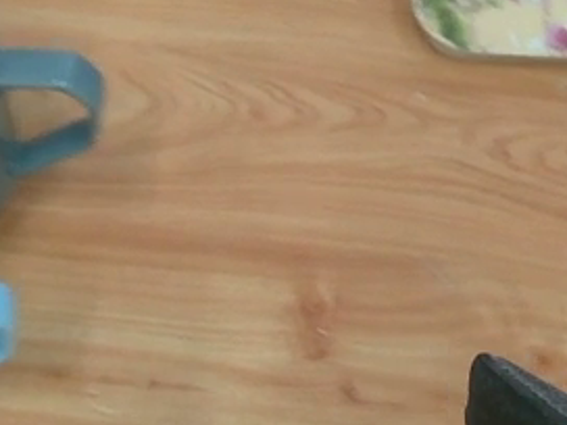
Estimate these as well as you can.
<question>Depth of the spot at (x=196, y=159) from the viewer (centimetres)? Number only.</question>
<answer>38.8</answer>
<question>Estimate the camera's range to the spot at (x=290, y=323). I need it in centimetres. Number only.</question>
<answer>35.8</answer>
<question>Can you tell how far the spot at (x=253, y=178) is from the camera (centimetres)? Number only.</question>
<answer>38.5</answer>
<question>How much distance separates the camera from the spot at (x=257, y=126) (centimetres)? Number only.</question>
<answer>39.6</answer>
